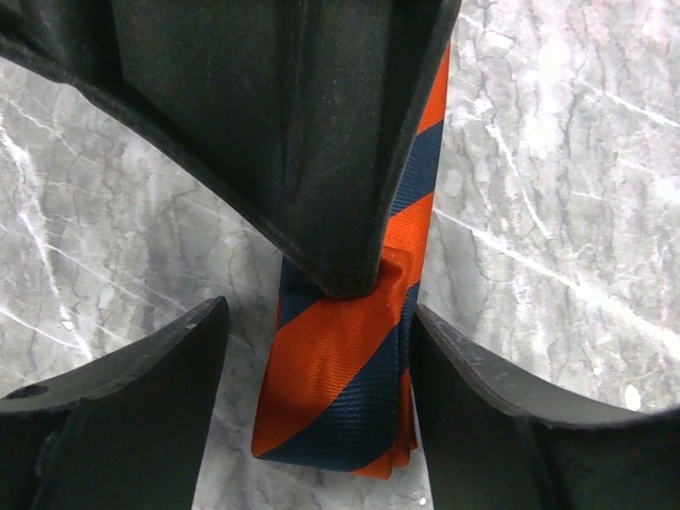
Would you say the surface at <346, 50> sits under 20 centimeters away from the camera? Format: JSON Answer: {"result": true}
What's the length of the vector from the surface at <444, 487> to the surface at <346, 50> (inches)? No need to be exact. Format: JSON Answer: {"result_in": 4}
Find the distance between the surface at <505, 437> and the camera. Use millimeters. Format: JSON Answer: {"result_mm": 66}
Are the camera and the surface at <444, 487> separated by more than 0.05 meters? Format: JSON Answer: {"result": true}
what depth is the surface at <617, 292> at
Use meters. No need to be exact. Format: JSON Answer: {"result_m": 0.17}
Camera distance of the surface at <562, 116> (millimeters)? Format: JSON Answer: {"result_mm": 175}
